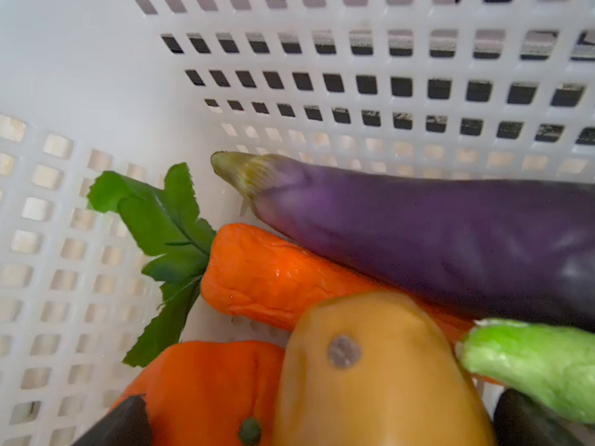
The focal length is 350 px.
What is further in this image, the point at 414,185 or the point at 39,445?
the point at 39,445

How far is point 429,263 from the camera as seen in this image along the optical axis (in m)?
0.104

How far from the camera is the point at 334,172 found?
13.5 centimetres

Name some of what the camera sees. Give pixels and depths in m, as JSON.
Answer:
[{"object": "purple aubergine", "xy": [542, 260], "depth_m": 0.089}, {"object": "yellow-brown fruit", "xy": [384, 428], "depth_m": 0.073}, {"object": "orange pepper", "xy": [207, 428], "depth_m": 0.095}, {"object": "white basket", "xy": [49, 74], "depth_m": 0.121}]

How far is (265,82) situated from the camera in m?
0.115

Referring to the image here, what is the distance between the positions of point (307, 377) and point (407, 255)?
46 millimetres

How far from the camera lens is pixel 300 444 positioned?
8.0 centimetres

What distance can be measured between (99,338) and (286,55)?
0.125 m

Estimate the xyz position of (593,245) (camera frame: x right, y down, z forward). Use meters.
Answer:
(0.075, 0.005, 0.085)

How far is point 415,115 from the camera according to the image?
106 millimetres

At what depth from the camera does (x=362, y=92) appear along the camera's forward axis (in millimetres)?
107

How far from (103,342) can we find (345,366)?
0.370ft

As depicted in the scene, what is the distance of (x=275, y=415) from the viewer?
0.093 m

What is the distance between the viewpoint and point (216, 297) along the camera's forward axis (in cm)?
13.5

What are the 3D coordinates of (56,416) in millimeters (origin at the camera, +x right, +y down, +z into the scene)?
(-88, 66, 140)

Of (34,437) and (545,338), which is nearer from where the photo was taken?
(545,338)

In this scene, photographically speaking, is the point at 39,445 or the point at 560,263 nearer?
the point at 560,263

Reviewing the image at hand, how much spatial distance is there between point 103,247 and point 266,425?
3.66 inches
